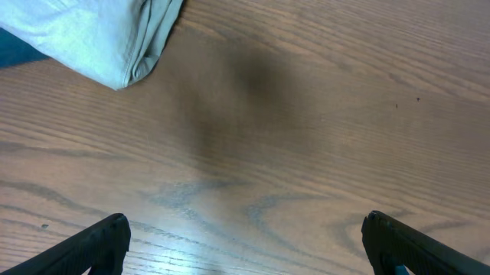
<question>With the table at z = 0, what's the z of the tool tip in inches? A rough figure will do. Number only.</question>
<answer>8</answer>
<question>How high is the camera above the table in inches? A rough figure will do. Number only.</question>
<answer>12</answer>
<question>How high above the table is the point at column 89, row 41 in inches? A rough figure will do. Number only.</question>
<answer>2</answer>
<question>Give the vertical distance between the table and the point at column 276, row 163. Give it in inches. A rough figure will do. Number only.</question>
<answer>0</answer>
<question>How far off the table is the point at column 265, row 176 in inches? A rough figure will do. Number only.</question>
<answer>0</answer>
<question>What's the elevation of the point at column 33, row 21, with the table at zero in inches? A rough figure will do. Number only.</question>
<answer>3</answer>
